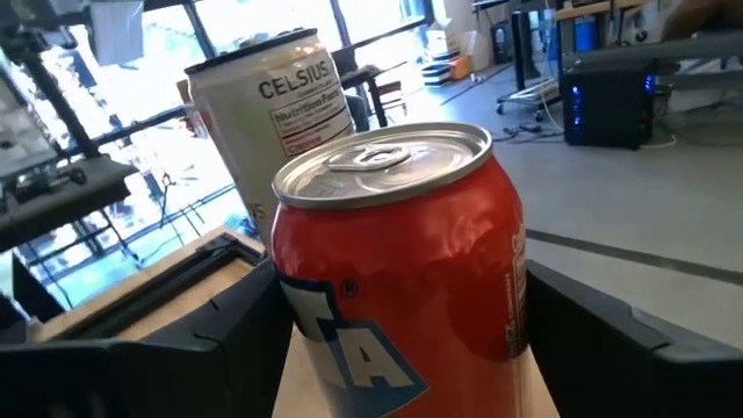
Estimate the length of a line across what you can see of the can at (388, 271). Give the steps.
Actual size ≈ 5.5 cm
Endpoints: (278, 273), (524, 269)
Apparent size = sqrt((524 - 278)^2 + (273 - 269)^2) = 246 px
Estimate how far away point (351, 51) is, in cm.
302.3
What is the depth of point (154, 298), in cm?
59.3
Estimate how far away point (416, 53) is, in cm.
487.7
